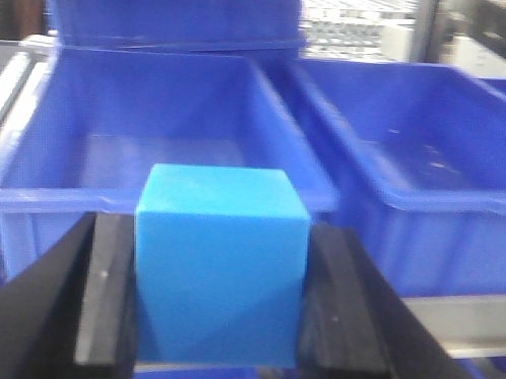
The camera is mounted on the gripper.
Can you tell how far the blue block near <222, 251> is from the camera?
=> Maybe 101 mm.
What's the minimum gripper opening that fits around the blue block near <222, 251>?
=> 35 mm wide.
